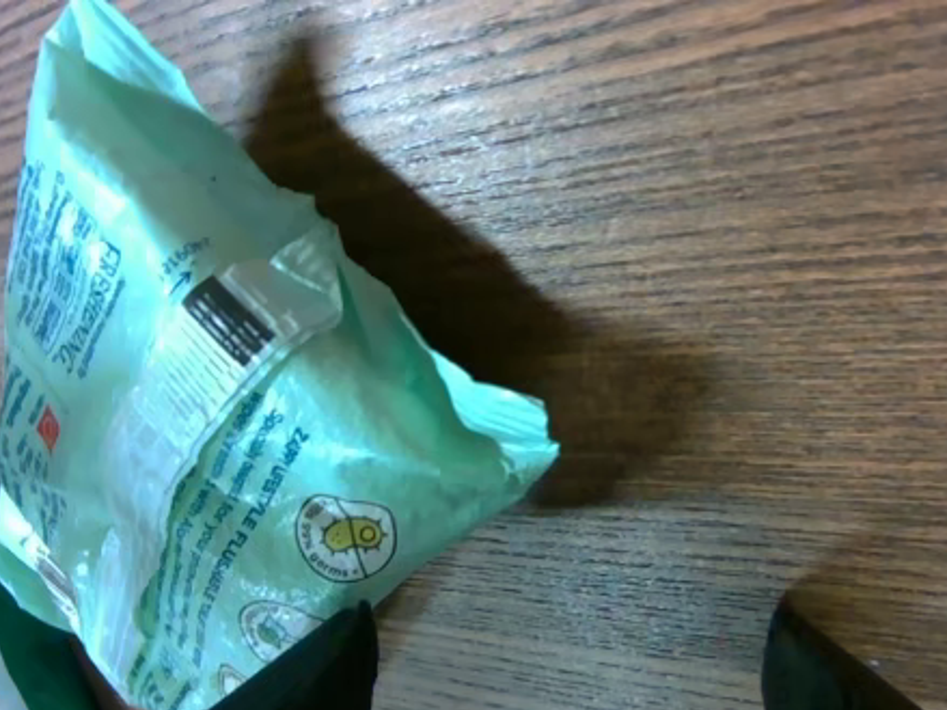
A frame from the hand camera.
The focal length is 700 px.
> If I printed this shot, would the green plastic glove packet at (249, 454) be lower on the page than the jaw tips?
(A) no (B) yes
A
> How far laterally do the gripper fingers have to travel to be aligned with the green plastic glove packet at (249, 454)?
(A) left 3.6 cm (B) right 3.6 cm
A
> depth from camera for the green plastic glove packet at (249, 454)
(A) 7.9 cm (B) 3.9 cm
A
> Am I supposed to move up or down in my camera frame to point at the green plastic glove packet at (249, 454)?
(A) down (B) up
B
